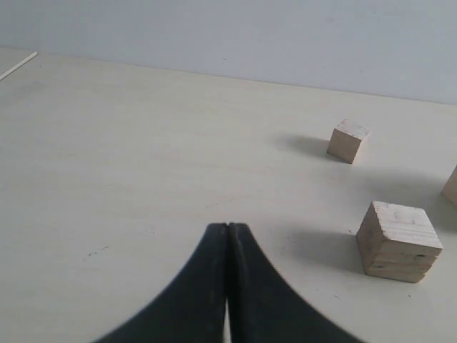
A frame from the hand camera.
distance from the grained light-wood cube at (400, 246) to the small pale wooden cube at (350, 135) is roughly 18.7 centimetres
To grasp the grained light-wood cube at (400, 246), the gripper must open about 7.6 centimetres.
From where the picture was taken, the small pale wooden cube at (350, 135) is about 45.9 centimetres away.
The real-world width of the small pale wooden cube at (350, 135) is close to 3.7 centimetres.
